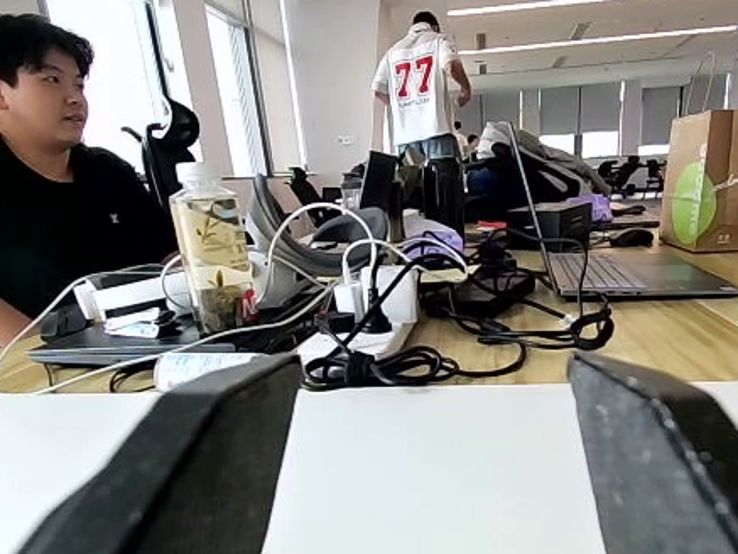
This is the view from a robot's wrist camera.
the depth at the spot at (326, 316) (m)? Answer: 0.570 metres.
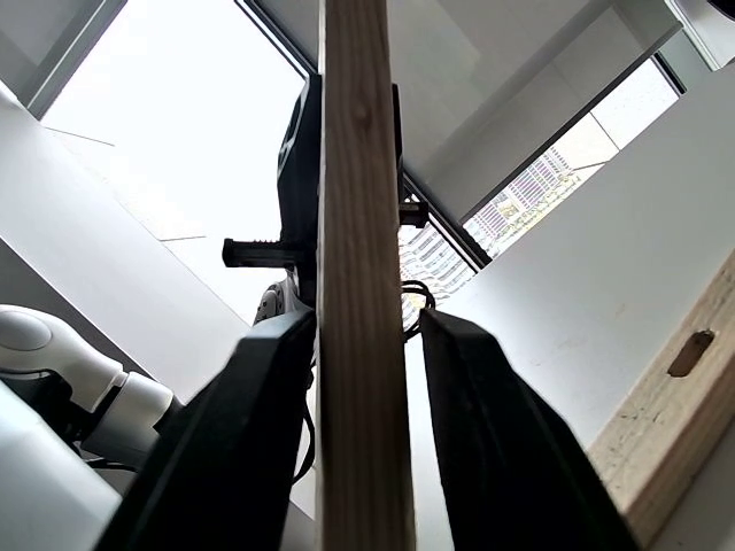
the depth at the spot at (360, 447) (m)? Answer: 0.085 metres.
